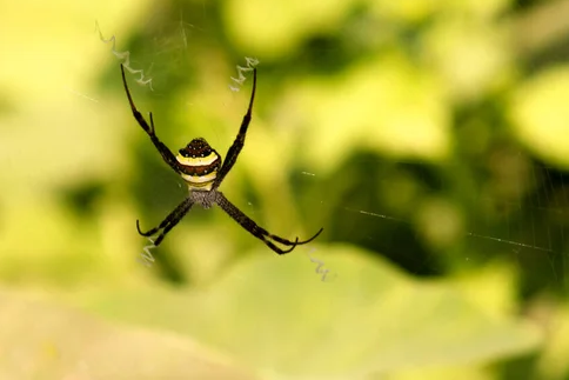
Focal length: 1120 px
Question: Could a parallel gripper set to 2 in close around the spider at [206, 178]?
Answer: Yes

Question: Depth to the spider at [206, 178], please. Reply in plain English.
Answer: The range from the camera to the spider at [206, 178] is 16.0 cm.

